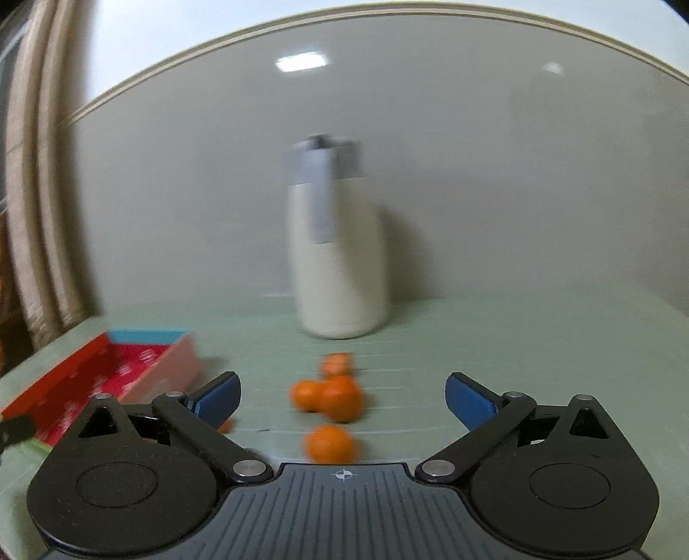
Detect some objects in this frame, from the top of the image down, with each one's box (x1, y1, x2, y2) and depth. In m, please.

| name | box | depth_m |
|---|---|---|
| white thermal jug | [287, 135, 390, 339] | 0.396 |
| red box | [2, 330, 201, 446] | 0.395 |
| orange fruit | [319, 352, 353, 378] | 0.323 |
| orange fruit | [319, 375, 364, 422] | 0.265 |
| orange fruit | [290, 380, 322, 412] | 0.288 |
| orange fruit | [303, 424, 357, 465] | 0.210 |

